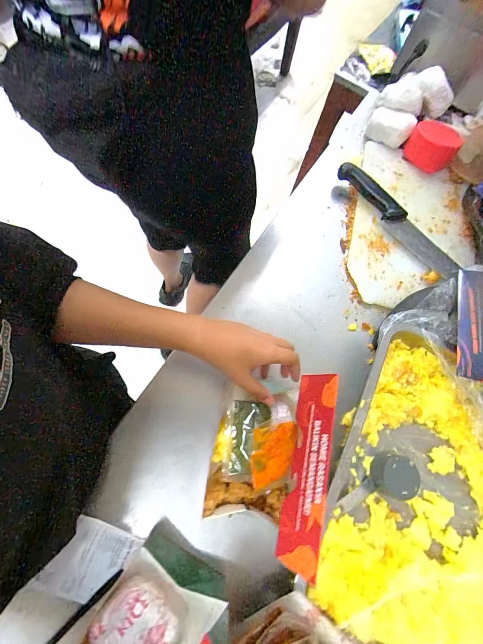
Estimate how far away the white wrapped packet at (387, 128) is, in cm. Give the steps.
Edges: (369, 117), (411, 133)
Actual size ≈ 9.0 cm
Size in pixels = √((411 − 369)² + (133 − 117)²) = 45 px
Focal length ≈ 300 px
Distance = focal length × actual size ÷ size in pixels = 300 × 9.0 ÷ 45 = 60.0 cm
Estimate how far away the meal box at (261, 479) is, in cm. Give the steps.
Edges: (336, 374), (308, 583)
Actual size ≈ 24.0 cm
Size in pixels = √((336 − 308)² + (583 − 374)²) = 211 px
Distance = focal length × actual size ÷ size in pixels = 300 × 24.0 ÷ 211 = 34.1 cm
